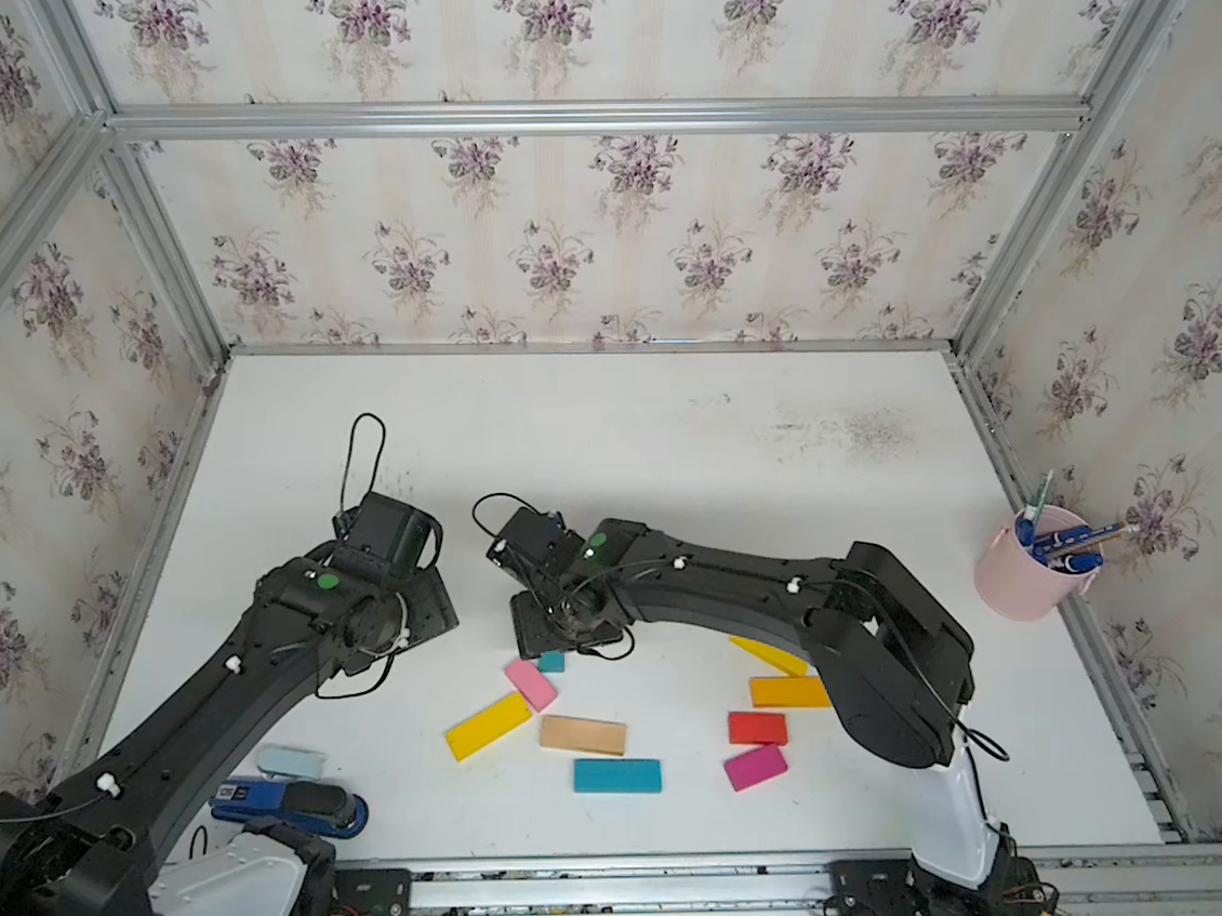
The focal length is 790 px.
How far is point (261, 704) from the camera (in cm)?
61.1
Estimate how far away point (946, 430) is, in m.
1.140
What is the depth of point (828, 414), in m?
1.152
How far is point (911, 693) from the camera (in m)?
0.504
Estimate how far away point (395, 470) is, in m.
1.078
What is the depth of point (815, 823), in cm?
81.8
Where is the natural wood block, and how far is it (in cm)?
(569, 734), 85.6 cm
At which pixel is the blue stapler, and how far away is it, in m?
(343, 813), 0.799 m
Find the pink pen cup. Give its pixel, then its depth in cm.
(1011, 583), 89.3 cm
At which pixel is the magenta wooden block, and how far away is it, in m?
(755, 765), 0.835 m
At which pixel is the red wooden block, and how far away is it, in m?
(768, 727), 0.855 m
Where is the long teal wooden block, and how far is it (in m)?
(588, 775), 0.824 m
